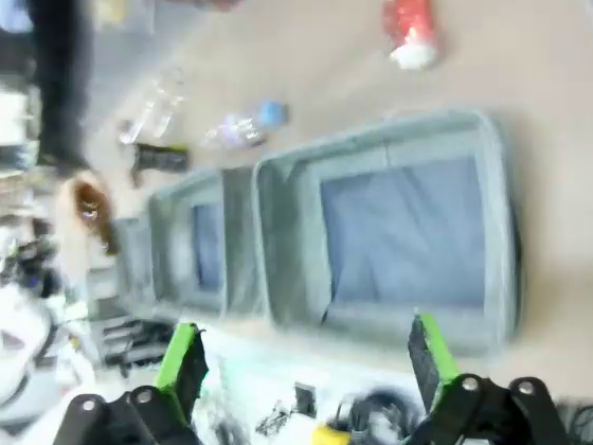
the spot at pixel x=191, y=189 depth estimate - 65.6 cm
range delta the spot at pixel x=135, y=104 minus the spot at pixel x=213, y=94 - 27.8 cm
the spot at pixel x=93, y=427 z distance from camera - 7.6 cm
